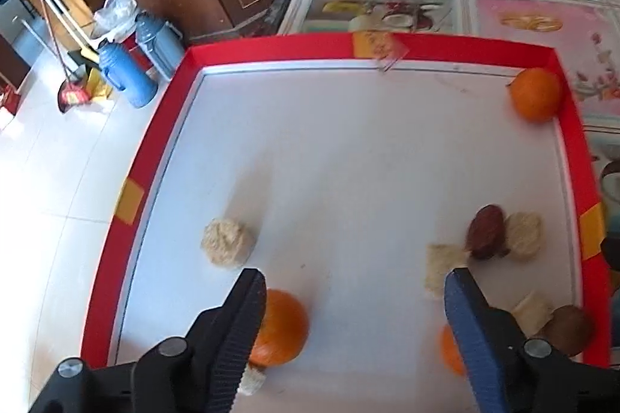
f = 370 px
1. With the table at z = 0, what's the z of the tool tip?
The tips are 4.9 cm up.
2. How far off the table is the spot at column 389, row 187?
Its height is 0.0 cm.
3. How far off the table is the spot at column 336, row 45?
Its height is 1.8 cm.
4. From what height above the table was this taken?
It's 17.9 cm up.
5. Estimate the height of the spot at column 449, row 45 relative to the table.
It's 2.0 cm up.
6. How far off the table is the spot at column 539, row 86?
Its height is 2.6 cm.
